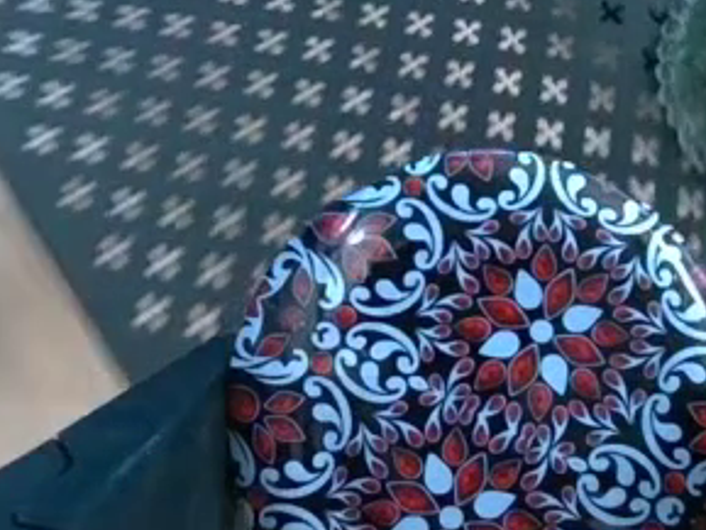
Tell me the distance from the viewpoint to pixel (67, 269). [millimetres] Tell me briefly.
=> Approximately 172 mm.
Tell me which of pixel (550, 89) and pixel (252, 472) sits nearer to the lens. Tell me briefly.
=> Pixel (252, 472), by the look of it.
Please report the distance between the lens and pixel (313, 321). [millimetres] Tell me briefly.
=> Maybe 90 mm.
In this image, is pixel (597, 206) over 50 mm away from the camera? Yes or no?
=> yes
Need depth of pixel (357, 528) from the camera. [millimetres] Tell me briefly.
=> The depth is 87 mm.
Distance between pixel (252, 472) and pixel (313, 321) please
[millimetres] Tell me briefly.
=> Best guess: 18 mm.
